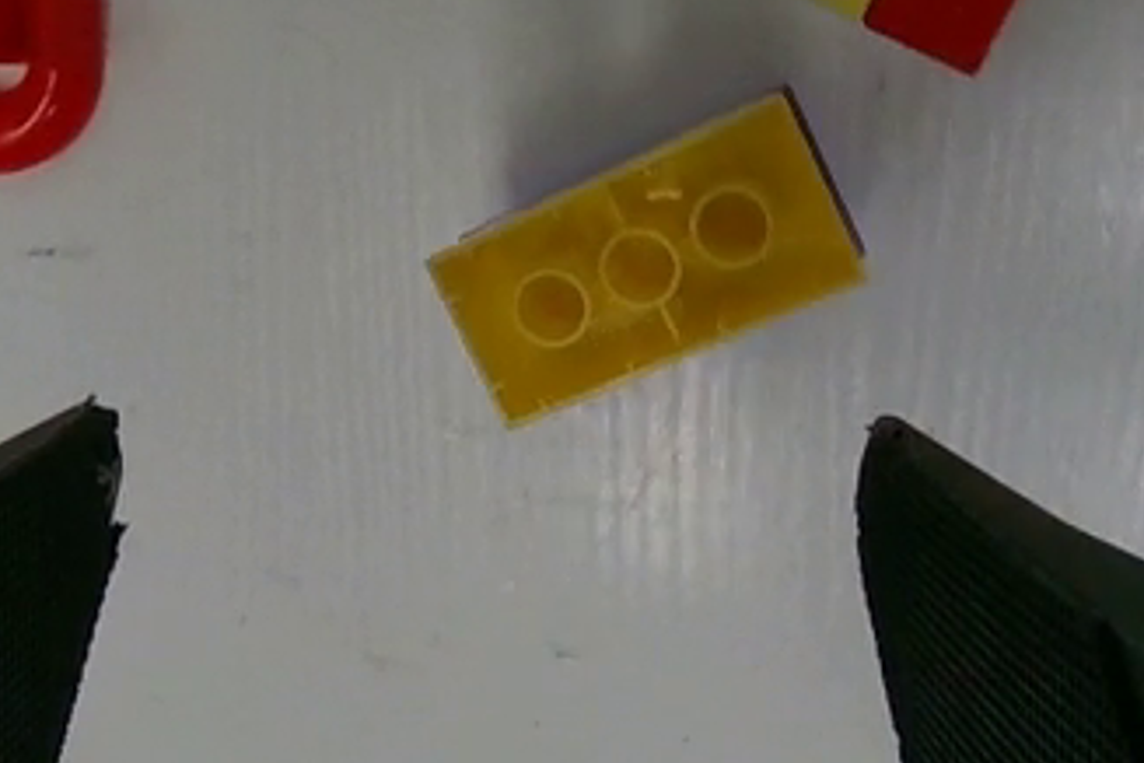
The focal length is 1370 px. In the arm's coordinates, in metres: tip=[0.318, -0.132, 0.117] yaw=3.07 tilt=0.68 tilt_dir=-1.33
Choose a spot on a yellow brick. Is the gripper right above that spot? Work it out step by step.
Yellow brick: pixel (648, 257)
Going straight down, the gripper lands at: (613, 292)
Error right in the image ~ 0.006 m
Error up in the image ~ 0.005 m
Image right, in the arm's axes = (cos(yaw), sin(yaw)) = (cos(3.07), sin(3.07)) = (-0.997, 0.072)
Image up, in the arm's axes = (-sin(yaw), cos(yaw)) = (-0.072, -0.997)
Move = error right * image right + error up * image up = 0.006 * (-0.997, 0.072) + 0.005 * (-0.072, -0.997) = (-0.006, -0.005) m
Goal = tip + move = (0.318, -0.132) + (-0.006, -0.005) = (0.312, -0.137) m
Length of the move = sqrt((-0.006)**2 + (-0.005)**2) = 0.008 m
Lined up (within 0.02 m)? 0.008 < 0.02, so yes
